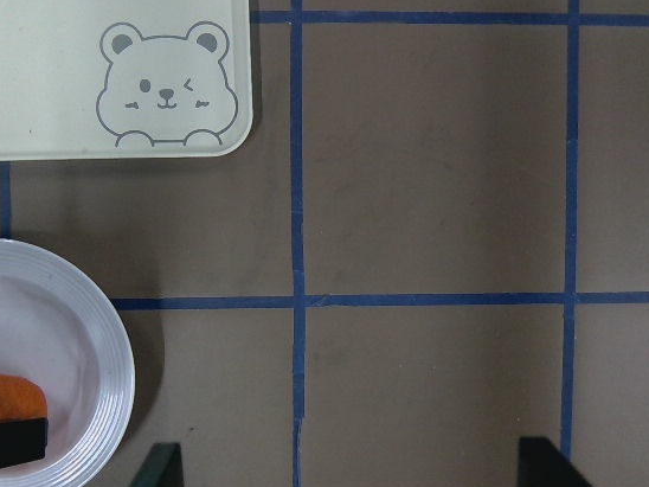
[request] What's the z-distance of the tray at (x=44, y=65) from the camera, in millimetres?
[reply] The tray at (x=44, y=65) sits about 446 mm away.
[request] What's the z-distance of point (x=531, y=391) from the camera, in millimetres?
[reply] Point (x=531, y=391) sits about 492 mm away.
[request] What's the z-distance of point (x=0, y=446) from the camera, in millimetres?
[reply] Point (x=0, y=446) sits about 364 mm away.
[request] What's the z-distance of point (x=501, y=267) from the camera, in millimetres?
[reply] Point (x=501, y=267) sits about 485 mm away.
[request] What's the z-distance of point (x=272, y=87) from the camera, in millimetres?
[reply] Point (x=272, y=87) sits about 463 mm away.
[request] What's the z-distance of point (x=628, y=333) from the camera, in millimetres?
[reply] Point (x=628, y=333) sits about 496 mm away.
